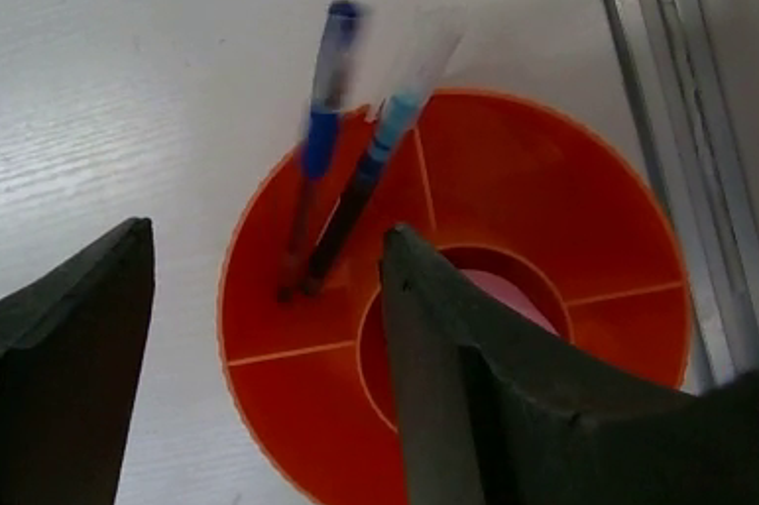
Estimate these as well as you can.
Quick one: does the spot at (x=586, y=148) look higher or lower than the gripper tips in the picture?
Higher.

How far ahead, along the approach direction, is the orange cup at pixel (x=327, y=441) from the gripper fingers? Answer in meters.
0.010 meters.

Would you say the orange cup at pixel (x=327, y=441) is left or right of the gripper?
Right.

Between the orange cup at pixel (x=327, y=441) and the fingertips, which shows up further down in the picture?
The orange cup at pixel (x=327, y=441).

